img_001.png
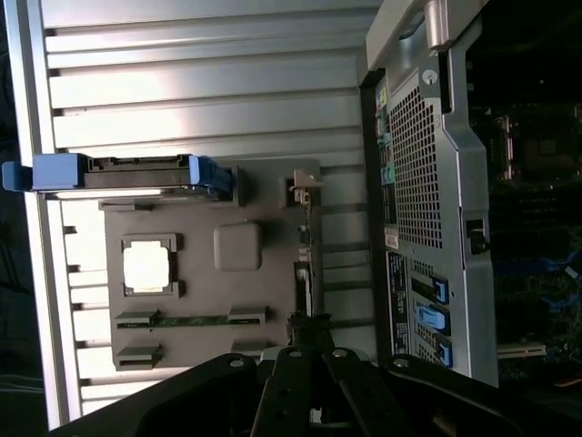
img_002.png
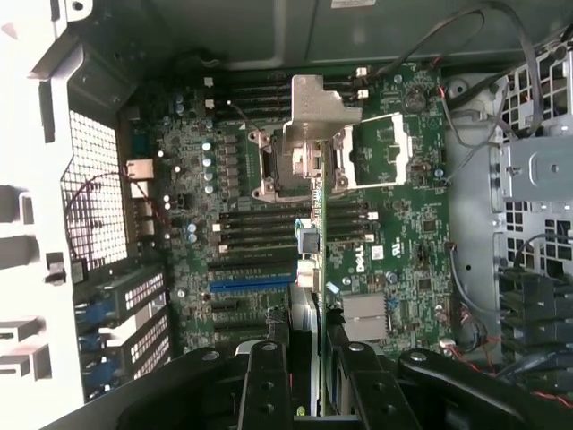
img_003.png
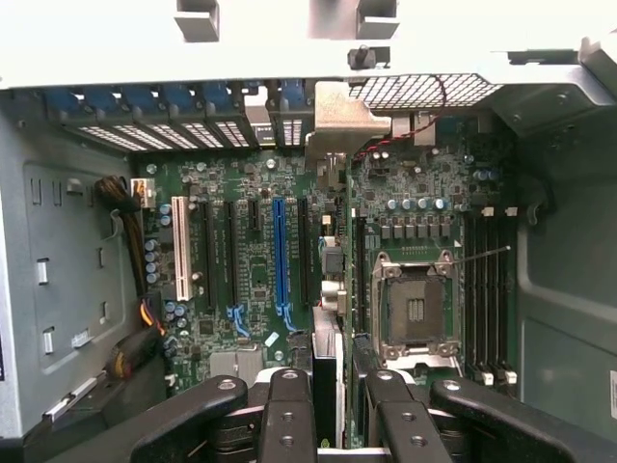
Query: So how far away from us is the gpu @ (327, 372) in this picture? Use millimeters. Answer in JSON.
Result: {"result_mm": 130}
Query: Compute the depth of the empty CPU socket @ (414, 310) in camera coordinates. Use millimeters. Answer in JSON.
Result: {"result_mm": 329}
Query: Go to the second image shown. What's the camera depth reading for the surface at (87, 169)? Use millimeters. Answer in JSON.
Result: {"result_mm": 255}
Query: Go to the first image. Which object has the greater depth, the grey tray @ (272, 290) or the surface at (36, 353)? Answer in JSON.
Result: {"result": "surface at (36, 353)"}
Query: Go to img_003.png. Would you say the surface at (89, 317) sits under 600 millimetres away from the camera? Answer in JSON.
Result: {"result": true}
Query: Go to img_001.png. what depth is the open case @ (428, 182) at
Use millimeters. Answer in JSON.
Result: {"result_mm": 239}
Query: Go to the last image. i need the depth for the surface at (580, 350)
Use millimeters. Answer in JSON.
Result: {"result_mm": 265}
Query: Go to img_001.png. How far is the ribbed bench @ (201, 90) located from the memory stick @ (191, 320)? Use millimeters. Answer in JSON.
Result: {"result_mm": 230}
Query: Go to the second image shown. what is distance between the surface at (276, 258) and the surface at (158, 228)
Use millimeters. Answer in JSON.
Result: {"result_mm": 118}
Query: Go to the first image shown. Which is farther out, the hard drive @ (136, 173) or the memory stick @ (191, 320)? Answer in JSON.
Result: {"result": "memory stick"}
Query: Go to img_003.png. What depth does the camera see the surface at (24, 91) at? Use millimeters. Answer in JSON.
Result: {"result_mm": 192}
